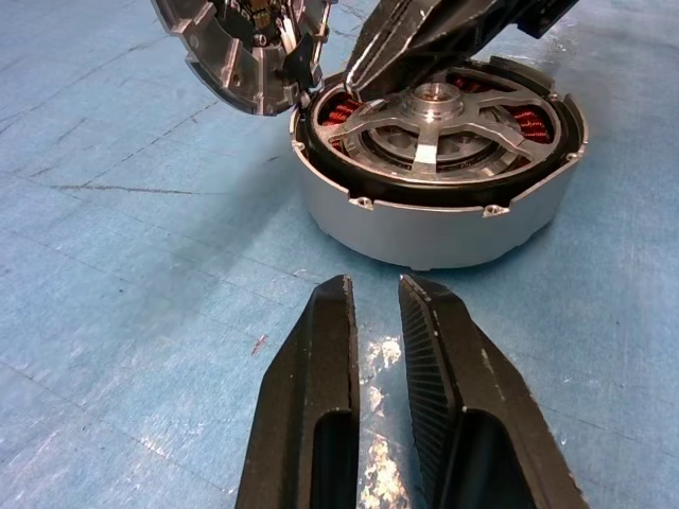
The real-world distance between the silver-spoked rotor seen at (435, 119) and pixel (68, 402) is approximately 139 millimetres.
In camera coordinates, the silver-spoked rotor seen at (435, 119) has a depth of 136 millimetres.
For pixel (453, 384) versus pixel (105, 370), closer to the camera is pixel (453, 384).
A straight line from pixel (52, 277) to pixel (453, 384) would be 143 millimetres long.
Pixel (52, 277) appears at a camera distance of 144 millimetres.
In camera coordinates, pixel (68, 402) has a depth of 116 millimetres.
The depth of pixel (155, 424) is 111 millimetres.
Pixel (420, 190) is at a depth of 115 millimetres.
